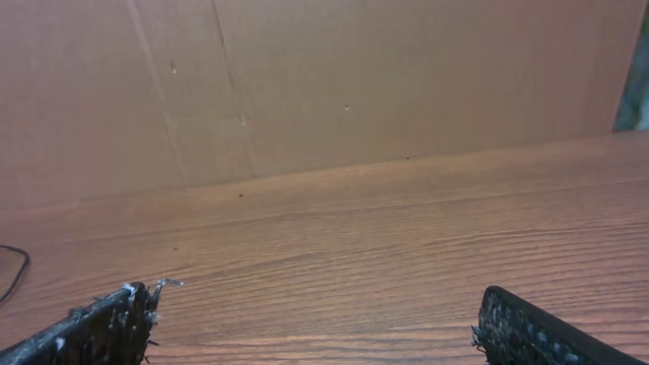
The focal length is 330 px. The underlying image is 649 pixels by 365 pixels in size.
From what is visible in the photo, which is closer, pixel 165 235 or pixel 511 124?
pixel 165 235

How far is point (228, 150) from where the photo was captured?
2.114ft

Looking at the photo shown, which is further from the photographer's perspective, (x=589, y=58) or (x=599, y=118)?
(x=599, y=118)

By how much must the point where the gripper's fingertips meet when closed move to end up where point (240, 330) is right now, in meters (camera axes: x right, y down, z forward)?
(-0.080, 0.113, 0.231)

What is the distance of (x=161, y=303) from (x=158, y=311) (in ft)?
0.041

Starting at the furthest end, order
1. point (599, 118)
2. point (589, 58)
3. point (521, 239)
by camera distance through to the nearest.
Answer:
point (599, 118), point (589, 58), point (521, 239)

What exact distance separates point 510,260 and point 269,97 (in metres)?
0.456

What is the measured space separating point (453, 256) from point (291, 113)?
0.380 metres

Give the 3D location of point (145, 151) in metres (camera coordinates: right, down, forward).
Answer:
(-0.350, -0.059, 0.651)

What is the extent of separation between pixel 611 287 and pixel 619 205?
16.0cm

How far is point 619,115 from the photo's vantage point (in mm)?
595

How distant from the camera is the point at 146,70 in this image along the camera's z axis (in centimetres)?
58.8

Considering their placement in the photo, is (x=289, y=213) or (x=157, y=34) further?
(x=157, y=34)

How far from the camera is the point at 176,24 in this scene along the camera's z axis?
1.823 feet

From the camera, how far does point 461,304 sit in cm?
30.9

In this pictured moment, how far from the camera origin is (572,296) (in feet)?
0.973

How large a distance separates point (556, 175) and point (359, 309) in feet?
1.242

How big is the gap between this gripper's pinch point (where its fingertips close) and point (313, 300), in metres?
0.267

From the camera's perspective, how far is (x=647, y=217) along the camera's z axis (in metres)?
0.373

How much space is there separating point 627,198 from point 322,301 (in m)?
0.404

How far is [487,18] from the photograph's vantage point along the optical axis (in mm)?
535

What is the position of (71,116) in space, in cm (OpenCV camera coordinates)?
(-48.1, -12.5, 62.6)

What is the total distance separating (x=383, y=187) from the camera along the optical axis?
21.58 inches

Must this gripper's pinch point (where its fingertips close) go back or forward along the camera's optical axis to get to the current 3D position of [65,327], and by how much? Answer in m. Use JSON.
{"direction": "back", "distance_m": 0.029}

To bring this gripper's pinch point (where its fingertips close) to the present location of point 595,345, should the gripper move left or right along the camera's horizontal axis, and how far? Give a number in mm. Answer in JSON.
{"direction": "right", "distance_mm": 51}

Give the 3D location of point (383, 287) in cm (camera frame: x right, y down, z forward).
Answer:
(6.5, 11.2, 34.6)

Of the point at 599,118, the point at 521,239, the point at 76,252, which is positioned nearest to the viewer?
the point at 521,239
